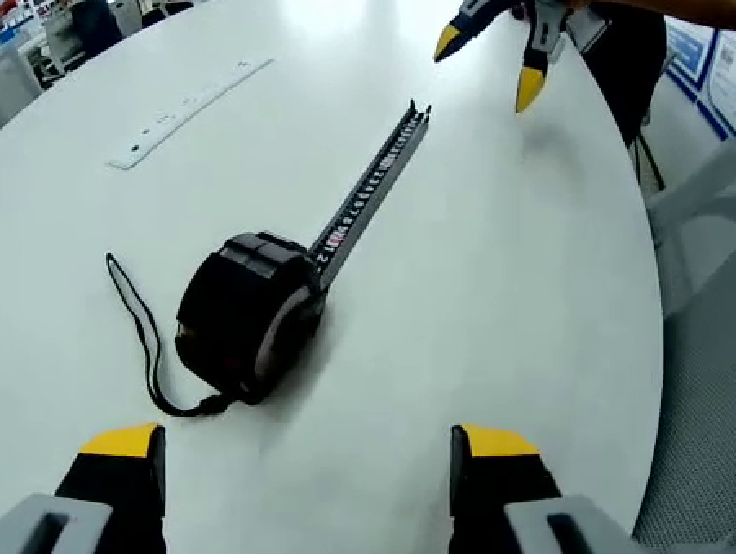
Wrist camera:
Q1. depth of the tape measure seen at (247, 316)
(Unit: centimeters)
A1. 14

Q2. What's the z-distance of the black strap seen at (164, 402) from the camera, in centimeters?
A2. 17

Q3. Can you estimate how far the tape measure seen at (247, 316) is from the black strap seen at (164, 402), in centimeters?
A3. 10

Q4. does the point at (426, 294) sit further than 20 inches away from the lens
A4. No.

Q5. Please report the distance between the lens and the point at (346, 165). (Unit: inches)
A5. 12

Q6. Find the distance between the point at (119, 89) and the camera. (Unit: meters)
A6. 0.41

